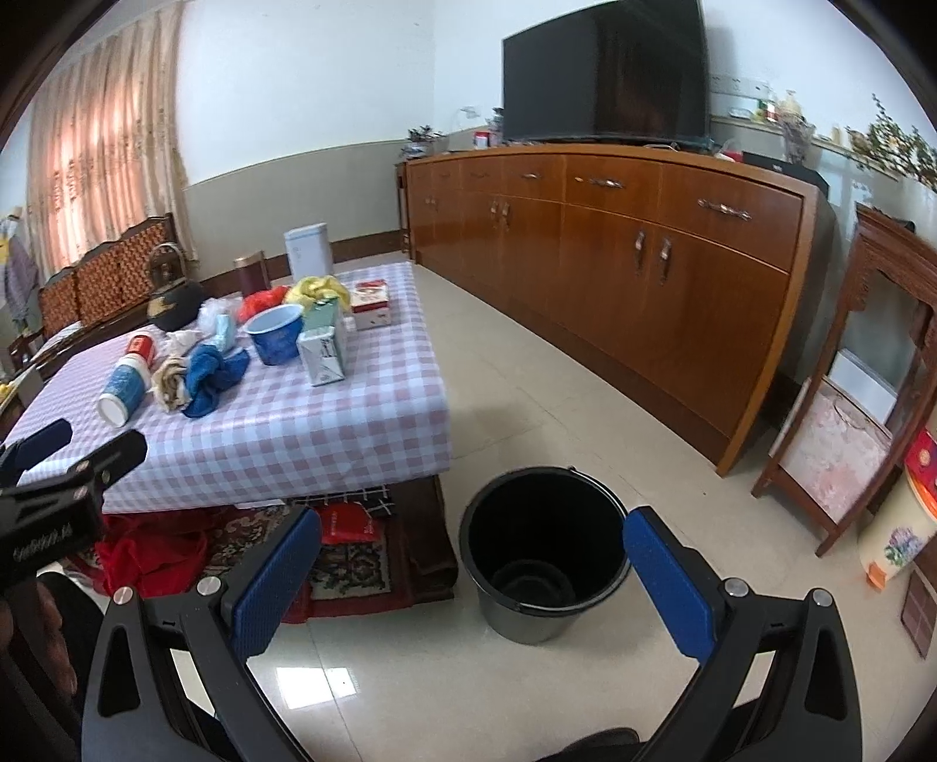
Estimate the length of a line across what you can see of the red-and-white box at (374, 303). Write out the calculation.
True size ≈ 5.0 cm
Endpoints: (351, 307), (389, 302)
Size in the image = √((389 − 351)² + (307 − 302)²) = 38 px
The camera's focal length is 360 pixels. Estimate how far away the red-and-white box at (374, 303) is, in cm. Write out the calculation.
Depth = focal length × true size ÷ size in the image = 360 × 5.0 ÷ 38 = 47.4 cm
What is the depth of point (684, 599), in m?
0.067
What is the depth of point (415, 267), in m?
2.358
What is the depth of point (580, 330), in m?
1.188
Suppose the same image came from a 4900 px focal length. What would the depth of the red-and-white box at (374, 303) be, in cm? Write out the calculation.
Depth = focal length × true size ÷ size in the image = 4900 × 5.0 ÷ 38 = 644.7 cm
